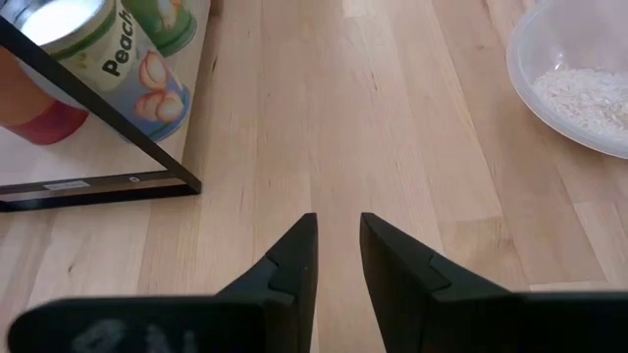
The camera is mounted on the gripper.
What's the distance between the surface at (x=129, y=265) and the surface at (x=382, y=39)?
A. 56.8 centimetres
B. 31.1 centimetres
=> B
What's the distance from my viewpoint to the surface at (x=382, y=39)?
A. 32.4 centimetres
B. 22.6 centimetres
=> A
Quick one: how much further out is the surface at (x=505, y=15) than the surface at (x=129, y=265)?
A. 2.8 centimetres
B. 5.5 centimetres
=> B
